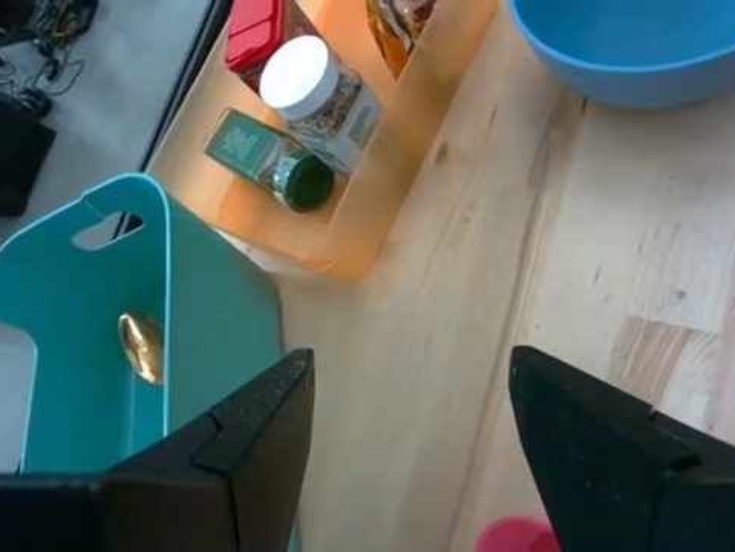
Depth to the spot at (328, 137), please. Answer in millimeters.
285
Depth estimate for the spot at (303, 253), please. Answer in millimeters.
365
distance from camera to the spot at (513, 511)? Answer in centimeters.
25.0
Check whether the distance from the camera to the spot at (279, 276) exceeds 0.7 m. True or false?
false
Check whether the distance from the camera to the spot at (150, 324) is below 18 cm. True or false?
false
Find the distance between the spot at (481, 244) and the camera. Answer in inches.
11.9
